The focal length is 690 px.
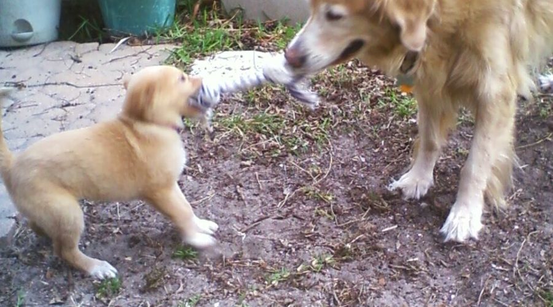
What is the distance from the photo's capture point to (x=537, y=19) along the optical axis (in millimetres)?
3312

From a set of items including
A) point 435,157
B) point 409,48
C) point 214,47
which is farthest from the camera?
point 214,47

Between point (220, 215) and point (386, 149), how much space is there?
3.56 feet

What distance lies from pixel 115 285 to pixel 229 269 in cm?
50

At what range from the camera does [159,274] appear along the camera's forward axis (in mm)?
3053

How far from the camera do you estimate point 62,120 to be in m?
4.15

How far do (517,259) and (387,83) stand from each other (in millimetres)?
1681

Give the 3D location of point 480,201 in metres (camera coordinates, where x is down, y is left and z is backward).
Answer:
(0.23, -0.97, -3.30)

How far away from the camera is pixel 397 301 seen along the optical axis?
2.96 m

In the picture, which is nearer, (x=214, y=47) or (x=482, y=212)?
(x=482, y=212)

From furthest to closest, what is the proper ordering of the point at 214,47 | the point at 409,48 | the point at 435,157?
the point at 214,47 → the point at 435,157 → the point at 409,48

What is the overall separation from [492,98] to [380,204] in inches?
30.5

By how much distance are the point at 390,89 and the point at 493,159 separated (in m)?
1.26

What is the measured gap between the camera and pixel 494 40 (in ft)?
9.93

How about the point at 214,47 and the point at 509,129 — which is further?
the point at 214,47

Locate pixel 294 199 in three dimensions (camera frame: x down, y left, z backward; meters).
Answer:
(0.24, -0.09, -3.57)

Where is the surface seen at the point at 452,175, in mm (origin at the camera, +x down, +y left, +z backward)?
(121, -949, -3736)

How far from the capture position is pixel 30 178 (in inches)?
109

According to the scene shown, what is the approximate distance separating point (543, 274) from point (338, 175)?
117 cm

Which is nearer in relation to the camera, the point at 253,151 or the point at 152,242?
the point at 152,242

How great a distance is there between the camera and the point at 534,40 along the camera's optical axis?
336cm

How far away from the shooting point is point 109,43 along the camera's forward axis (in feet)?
16.9

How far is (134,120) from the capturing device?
2.94m
